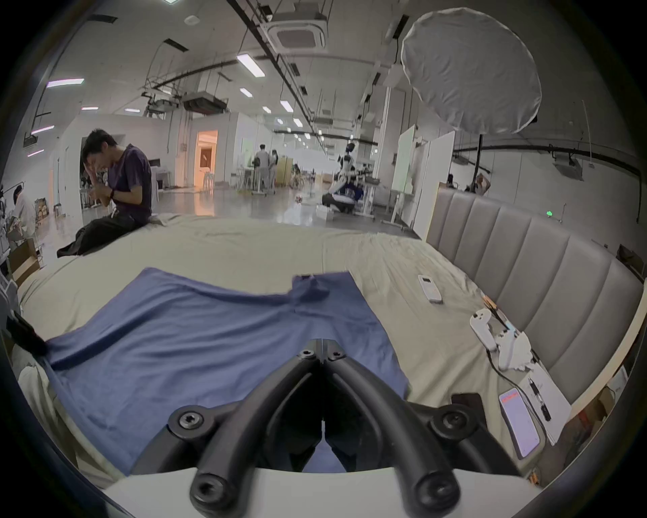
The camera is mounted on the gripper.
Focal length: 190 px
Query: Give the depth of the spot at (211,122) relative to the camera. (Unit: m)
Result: 5.121 meters
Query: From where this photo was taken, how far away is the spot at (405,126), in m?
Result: 4.692 meters
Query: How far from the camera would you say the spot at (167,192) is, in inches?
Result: 191.5 inches
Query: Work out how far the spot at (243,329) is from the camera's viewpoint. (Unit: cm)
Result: 32.8 centimeters
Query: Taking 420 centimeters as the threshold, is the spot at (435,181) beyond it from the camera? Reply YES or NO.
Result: NO
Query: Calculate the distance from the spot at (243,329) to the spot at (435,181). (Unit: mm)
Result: 3182 millimeters
